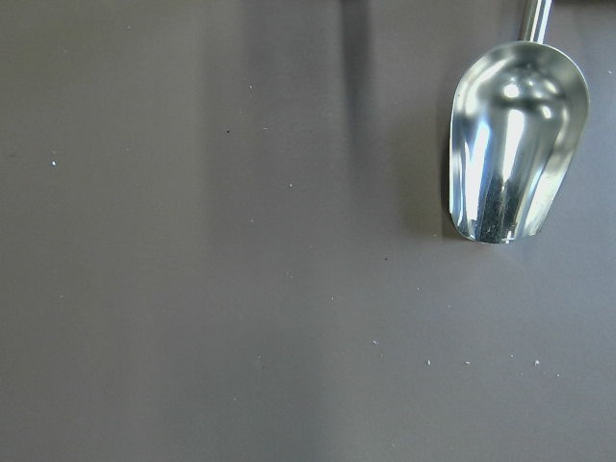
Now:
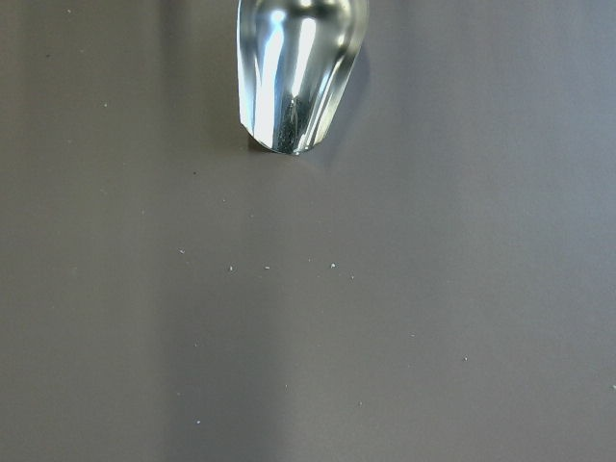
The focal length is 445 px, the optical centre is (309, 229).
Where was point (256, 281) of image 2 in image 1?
[456, 377]
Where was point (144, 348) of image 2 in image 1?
[336, 447]
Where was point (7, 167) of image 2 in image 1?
[183, 245]
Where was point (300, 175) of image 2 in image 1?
[499, 265]
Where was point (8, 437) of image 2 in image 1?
out of view
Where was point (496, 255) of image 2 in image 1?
out of view
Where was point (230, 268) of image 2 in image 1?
[427, 361]
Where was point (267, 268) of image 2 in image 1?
[467, 362]
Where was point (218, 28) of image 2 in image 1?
[407, 111]
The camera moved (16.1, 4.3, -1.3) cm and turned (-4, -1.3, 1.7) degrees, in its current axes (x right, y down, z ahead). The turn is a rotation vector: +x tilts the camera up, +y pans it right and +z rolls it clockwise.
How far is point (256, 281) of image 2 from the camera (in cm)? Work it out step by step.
Same point in image 1: (456, 377)
Lens distortion: small
Without the rotation = (456, 377) rotated by (4, 1.3, -1.7) degrees = (468, 340)
Parallax in x = 468 - 256 = 212 px
Pixels from centre = 468 - 309 = 159 px
Depth = (focal length * move right - pixels from centre * move ahead) / parallax = (445 * 16.1 - 159 * (-1.3)) / 212 = (7164.5 - (-206.7)) / 212 = 7371.2 / 212 = 34.8 cm
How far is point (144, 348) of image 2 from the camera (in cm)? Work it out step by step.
Same point in image 1: (336, 447)
Lens distortion: small
Without the rotation = (336, 447) rotated by (4, 1.3, -1.7) degrees = (351, 409)
Parallax in x = 351 - 144 = 207 px
Pixels from centre = 351 - 309 = 42 px
Depth = (focal length * move right - pixels from centre * move ahead) / parallax = (445 * 16.1 - 42 * (-1.3)) / 207 = (7164.5 - (-54.6)) / 207 = 7219.1 / 207 = 34.9 cm
